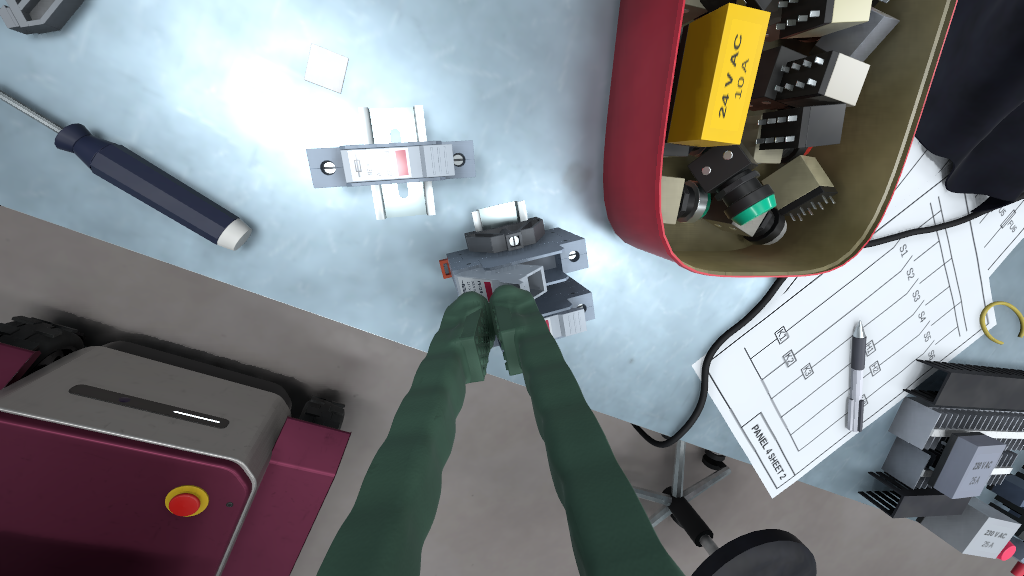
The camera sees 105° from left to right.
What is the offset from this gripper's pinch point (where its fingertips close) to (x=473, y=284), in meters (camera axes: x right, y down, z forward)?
(-0.011, -0.014, 0.031)

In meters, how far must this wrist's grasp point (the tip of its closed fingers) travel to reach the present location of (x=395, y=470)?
0.10

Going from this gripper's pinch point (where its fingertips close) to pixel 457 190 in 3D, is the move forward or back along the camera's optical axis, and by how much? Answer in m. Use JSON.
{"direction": "forward", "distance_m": 0.077}

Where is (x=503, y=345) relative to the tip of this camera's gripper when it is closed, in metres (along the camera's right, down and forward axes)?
(0.006, 0.007, -0.036)

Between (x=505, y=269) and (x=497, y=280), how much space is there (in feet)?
0.05

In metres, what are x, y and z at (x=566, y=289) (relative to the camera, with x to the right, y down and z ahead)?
(0.035, 0.001, 0.250)

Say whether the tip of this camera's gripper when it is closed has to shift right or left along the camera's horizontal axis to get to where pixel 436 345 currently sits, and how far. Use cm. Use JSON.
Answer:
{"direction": "left", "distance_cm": 1.8}

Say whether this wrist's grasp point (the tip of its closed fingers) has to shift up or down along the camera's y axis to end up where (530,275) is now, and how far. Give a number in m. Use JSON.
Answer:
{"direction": "up", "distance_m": 0.019}

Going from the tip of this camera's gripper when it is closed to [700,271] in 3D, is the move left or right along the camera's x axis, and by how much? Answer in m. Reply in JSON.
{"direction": "right", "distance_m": 0.118}

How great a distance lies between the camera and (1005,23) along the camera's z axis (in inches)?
12.03

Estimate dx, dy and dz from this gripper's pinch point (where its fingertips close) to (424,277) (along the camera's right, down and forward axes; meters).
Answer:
(-0.049, -0.020, 0.089)

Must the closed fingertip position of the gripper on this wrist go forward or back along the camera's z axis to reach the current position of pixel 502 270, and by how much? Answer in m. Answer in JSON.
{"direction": "forward", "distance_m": 0.032}

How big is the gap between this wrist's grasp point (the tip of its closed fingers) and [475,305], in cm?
1.6

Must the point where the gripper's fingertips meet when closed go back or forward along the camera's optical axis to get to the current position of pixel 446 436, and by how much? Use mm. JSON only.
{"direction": "back", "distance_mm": 70}

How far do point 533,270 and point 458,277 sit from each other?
42 mm

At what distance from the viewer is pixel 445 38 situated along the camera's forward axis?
22.5cm

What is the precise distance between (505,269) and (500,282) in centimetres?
2.0

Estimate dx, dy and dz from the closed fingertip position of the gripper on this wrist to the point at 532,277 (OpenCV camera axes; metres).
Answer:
(0.019, -0.018, 0.031)

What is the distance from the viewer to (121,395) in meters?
0.53

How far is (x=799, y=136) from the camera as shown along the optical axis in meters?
0.23
